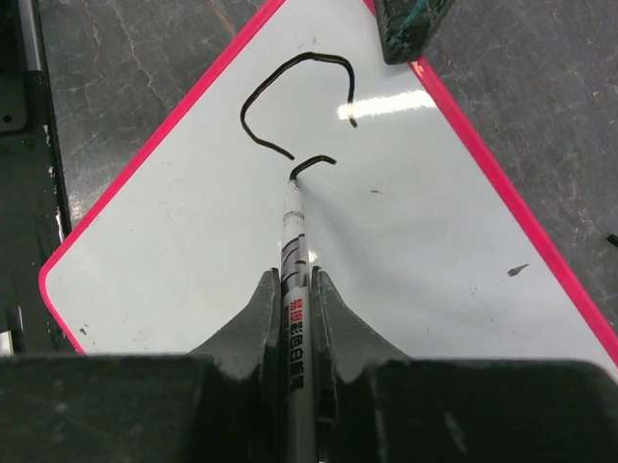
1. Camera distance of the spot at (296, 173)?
Its depth is about 18.6 centimeters.
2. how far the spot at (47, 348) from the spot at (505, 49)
~48.3 centimeters
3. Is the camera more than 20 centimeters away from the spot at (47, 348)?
Yes
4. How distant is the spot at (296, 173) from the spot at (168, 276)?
11.2 centimeters
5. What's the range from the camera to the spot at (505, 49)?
40.3 centimeters from the camera.
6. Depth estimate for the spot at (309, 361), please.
I'd estimate 7.2 centimeters.
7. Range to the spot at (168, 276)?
That's 24.7 centimeters.
